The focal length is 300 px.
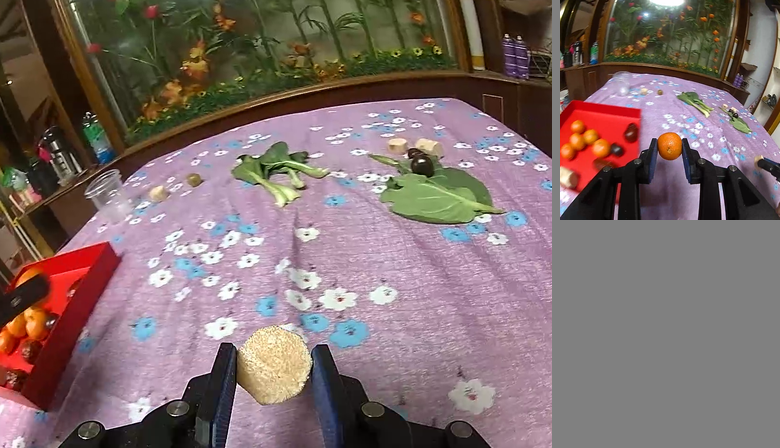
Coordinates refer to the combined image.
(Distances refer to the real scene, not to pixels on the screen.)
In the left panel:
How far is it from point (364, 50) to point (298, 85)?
0.362 m

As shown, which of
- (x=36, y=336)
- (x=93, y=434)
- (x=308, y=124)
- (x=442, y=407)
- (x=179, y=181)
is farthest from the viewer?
(x=308, y=124)

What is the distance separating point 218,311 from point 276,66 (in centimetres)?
132.5

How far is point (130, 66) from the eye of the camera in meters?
1.269

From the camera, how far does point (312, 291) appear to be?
230 mm

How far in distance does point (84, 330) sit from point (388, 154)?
45.7 centimetres

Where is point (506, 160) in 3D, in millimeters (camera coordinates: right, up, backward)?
(312, 103, -314)

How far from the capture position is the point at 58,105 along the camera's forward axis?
4.192 feet

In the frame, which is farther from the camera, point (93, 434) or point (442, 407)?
point (442, 407)

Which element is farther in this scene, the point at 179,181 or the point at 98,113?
the point at 98,113

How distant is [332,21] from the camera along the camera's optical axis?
1.136 m

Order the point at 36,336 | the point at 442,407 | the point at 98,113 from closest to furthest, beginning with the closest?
the point at 442,407 → the point at 36,336 → the point at 98,113

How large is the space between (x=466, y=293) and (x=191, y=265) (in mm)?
260

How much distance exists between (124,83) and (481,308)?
1.709 m

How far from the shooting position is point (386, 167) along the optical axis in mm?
375

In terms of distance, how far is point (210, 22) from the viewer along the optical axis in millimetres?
1133

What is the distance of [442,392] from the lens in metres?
0.130

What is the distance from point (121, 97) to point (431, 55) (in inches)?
61.57

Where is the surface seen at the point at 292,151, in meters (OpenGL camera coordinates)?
(0.029, 0.128, -0.515)

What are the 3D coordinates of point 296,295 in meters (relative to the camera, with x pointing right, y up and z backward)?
(0.016, -0.055, -0.224)

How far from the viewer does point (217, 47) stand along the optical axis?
120.2 cm

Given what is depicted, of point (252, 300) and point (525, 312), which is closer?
point (525, 312)

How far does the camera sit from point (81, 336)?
0.262m
